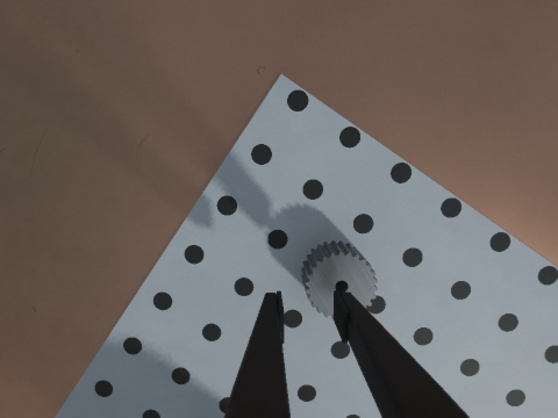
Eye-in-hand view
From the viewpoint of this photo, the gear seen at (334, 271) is 17 cm away.
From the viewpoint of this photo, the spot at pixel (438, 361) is 20 cm away.
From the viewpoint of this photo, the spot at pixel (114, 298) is 19 cm away.
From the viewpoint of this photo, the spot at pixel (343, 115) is 18 cm away.
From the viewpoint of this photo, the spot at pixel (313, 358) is 20 cm away.
